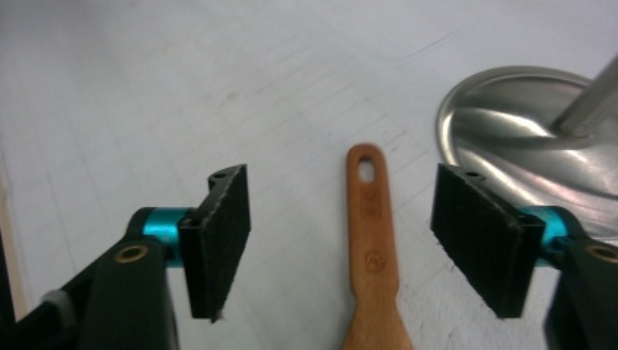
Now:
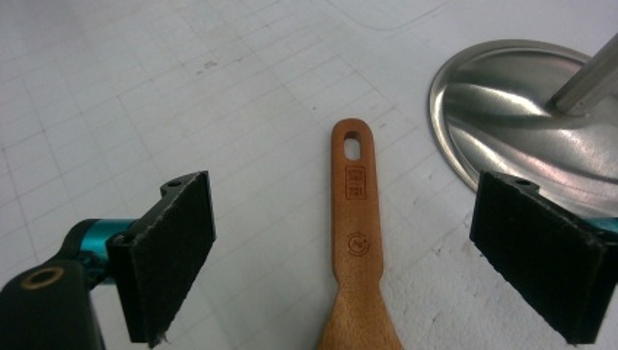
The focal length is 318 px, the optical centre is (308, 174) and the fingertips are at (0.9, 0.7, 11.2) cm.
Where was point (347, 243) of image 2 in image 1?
[364, 260]
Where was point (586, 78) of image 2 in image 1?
[587, 100]
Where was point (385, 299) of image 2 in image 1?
[401, 314]
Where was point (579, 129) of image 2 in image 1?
[584, 149]
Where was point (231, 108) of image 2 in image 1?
[252, 135]
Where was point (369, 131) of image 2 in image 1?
[382, 155]
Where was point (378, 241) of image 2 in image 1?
[392, 258]
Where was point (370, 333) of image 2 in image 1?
[388, 347]
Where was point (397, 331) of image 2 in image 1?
[414, 346]
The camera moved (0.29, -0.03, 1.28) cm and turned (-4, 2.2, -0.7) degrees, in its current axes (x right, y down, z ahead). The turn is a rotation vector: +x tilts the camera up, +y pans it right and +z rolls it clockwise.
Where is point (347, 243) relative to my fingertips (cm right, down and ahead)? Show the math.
In image 1: (364, 260)
Lens distortion: small
Corrected for the turn = (364, 260) rotated by (4, -2.2, 0.7) degrees = (350, 237)
Disparity in y = 237 − 243 = -6 px, too small to triangulate
Depth by eye ≈ 15.4 cm
Right of the camera = (x − centre x) × depth ÷ focal length = (347 − 308) × 15.4 ÷ 318 = 1.9 cm
Down from the camera = (y − centre y) × depth ÷ focal length = (243 − 174) × 15.4 ÷ 318 = 3.3 cm
Offset = (right, down, depth) − fingertips = (1.9, 3.3, 15.4) − (0.9, 0.7, 11.2) = (1.0, 2.6, 4.2) cm
Is that point where the fingertips would close? no
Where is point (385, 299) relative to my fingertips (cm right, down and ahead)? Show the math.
In image 1: (401, 314)
Lens distortion: small
Corrected for the turn = (401, 314) rotated by (4, -2.2, 0.7) degrees = (384, 288)
Disparity in y = 288 − 299 = -11 px
Pixels from centre = 288 − 174 = 114 px
Depth = (focal length × move down − pixels from centre × move ahead) ÷ disparity = (318 × (-0.03) − 114 × 1.28) ÷ (-11) = (-9.54 − 145.92) ÷ (-11) = -155.46 ÷ (-11) = 14.1 cm
Right of the camera = (x − centre x) × depth ÷ focal length = (385 − 308) × 14.1 ÷ 318 = 3.4 cm
Down from the camera = (y − centre y) × depth ÷ focal length = (299 − 174) × 14.1 ÷ 318 = 5.5 cm
Offset = (right, down, depth) − fingertips = (3.4, 5.5, 14.1) − (0.9, 0.7, 11.2) = (2.5, 4.8, 2.9) cm
Is that point where the fingertips would close? no
